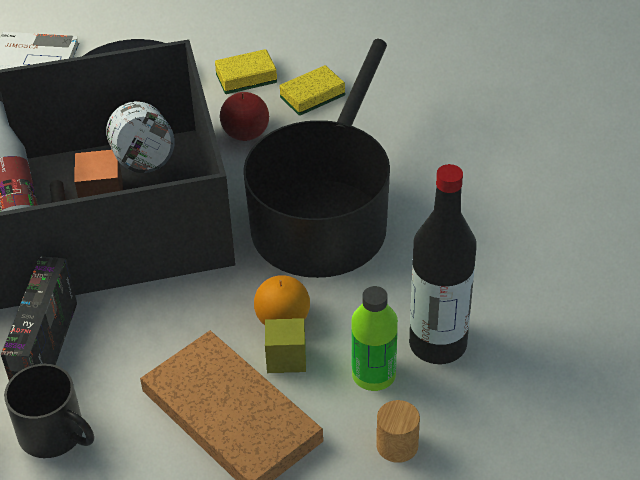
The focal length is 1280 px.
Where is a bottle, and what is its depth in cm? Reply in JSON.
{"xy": [442, 275], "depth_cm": 152.8}
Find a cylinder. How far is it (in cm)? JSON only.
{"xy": [398, 431], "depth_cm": 150.7}
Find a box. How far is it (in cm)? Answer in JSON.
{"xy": [41, 317], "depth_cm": 159.9}
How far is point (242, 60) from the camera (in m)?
2.051
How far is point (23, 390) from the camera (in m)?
1.573
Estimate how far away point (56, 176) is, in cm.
190.9
